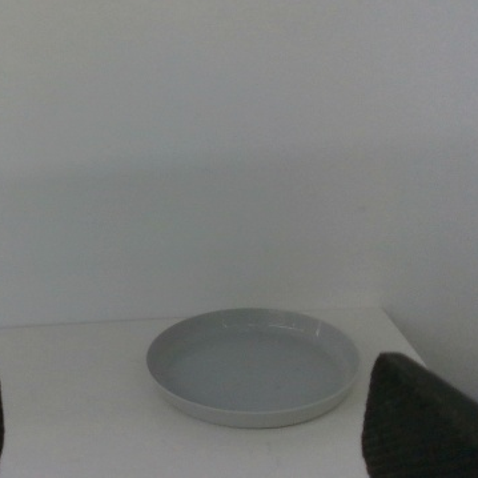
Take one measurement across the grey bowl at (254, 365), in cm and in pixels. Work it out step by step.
Actual size: about 18.8 cm
Edges: (147, 368), (358, 368)
Size in pixels = 358 - 147 = 211 px
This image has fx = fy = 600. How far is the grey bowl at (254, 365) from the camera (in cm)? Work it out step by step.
Distance from the camera = focal length * actual size / size in pixels = 600 * 18.8 / 211 = 53.5 cm
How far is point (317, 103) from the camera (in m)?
0.594
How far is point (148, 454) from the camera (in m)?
0.453
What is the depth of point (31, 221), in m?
0.639
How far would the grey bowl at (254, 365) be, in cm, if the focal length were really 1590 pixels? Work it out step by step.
Distance from the camera = focal length * actual size / size in pixels = 1590 * 18.8 / 211 = 141.7 cm
